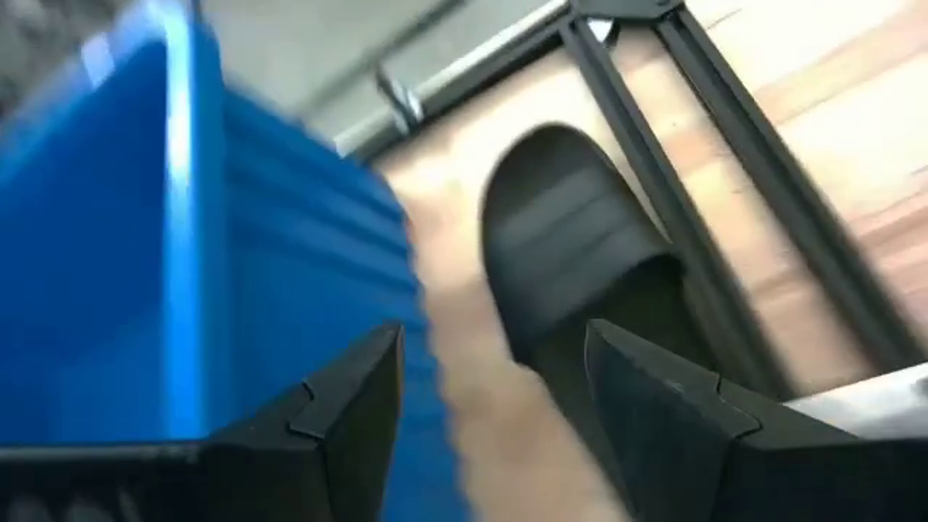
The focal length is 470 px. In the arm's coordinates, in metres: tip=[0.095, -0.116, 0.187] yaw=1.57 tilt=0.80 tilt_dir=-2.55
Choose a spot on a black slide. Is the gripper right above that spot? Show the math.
Black slide: at (573, 247)
Where the gripper would land: (651, 371)
Error right in the image ≈ -0.027 m
Error up in the image ≈ 0.067 m
Image right, in the arm's axes = (cos(yaw), sin(yaw)) = (cos(1.57), sin(1.57)) = (0.001, 1.000)
Image up, in the arm's axes = (-sin(yaw), cos(yaw)) = (-1.000, 0.001)
Move = error right × image right + error up × image up = -0.027 × (0.001, 1.000) + 0.067 × (-1.000, 0.001) = (-0.067, -0.027) m
New position = tip + move = (0.095, -0.116) + (-0.067, -0.027) = (0.028, -0.143) m
Distance to move = √((-0.067)² + (-0.027)²) = 0.072 m
Lined up (within 0.02 m)? 0.072 ≥ 0.02, so no
